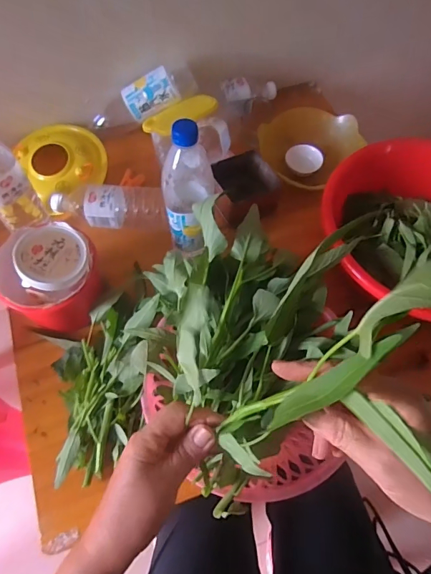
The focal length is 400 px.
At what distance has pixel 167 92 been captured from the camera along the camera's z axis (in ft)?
2.243

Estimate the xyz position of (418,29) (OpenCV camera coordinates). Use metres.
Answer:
(0.527, -0.669, 1.047)

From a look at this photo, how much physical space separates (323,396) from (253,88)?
0.745m

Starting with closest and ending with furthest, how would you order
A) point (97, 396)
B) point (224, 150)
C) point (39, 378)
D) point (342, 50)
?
point (97, 396)
point (39, 378)
point (224, 150)
point (342, 50)

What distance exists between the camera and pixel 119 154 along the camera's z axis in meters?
0.765

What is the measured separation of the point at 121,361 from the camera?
0.513m

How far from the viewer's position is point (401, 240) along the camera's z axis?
0.568 metres

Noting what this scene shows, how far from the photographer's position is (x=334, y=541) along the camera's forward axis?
470 millimetres

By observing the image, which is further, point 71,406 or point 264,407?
point 71,406

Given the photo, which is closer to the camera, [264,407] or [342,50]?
[264,407]

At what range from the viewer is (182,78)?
68.4cm

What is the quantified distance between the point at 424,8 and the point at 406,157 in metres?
0.737

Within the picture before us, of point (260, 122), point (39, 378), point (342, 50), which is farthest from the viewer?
point (342, 50)

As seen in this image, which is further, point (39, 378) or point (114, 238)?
point (114, 238)

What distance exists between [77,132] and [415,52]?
37.11 inches

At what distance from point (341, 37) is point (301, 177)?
13.44 inches

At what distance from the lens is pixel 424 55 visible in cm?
108.7

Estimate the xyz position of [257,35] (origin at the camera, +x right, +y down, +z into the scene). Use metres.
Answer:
(0.079, -0.477, 0.764)

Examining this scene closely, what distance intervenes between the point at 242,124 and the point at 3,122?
0.793 m

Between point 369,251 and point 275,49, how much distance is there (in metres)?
0.475

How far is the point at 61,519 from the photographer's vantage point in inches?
18.92

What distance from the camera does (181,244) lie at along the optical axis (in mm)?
594

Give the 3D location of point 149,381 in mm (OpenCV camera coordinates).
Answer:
(-78, 112, 477)
